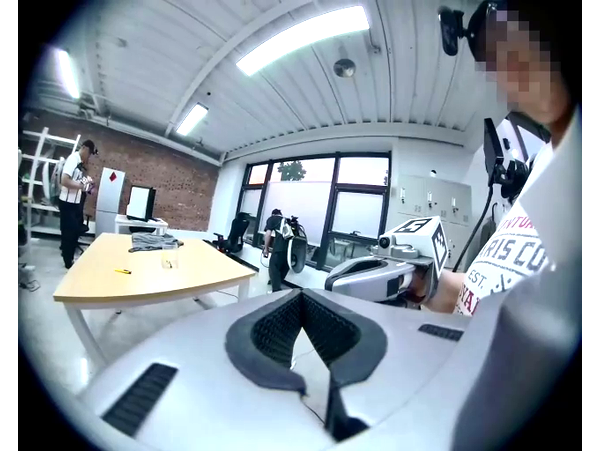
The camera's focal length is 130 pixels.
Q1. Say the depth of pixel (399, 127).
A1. 1.53 m.

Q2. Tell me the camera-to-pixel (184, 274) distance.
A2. 0.55 m.

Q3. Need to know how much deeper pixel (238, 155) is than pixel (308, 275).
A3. 0.94 m.

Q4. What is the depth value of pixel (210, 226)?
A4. 3.82 m.

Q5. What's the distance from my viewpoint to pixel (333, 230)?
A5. 2.37 m.

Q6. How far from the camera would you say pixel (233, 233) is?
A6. 2.62 m.

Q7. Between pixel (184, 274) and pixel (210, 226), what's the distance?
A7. 4.01 m.

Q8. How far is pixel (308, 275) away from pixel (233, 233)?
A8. 1.74 m.

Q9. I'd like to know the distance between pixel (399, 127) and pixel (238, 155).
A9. 3.76 m.

